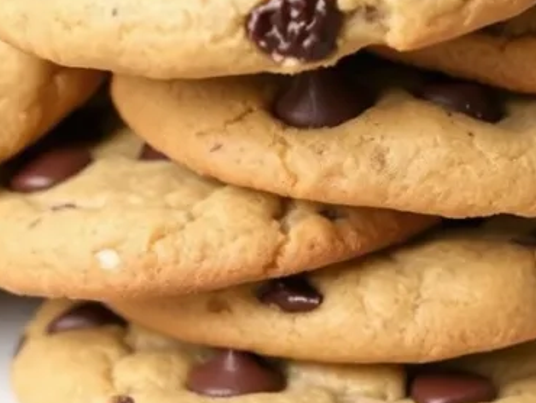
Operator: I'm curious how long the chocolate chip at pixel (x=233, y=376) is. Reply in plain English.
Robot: 0.011 m.
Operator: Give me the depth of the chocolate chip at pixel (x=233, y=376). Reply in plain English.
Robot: The chocolate chip at pixel (x=233, y=376) sits about 0.334 m away.
